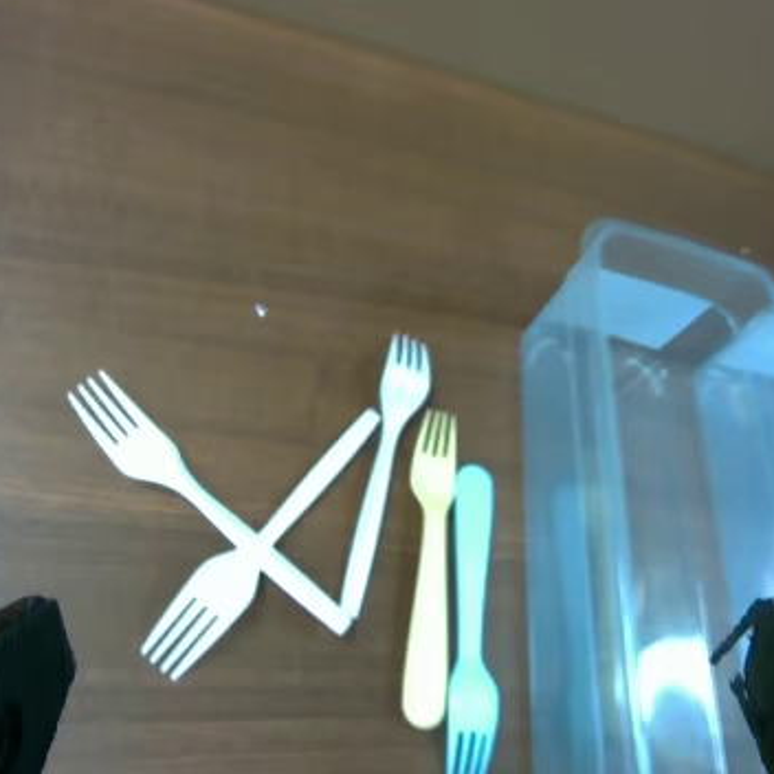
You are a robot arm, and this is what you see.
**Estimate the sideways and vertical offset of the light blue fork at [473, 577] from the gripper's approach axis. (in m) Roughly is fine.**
right: 0.03, then down: 0.18

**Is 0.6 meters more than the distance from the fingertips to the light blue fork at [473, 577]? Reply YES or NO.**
YES

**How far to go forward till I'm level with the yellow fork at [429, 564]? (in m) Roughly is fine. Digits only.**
0.21

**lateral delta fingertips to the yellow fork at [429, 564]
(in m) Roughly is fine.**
right: 0.01

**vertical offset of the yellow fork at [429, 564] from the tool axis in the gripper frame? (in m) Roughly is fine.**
down: 0.17

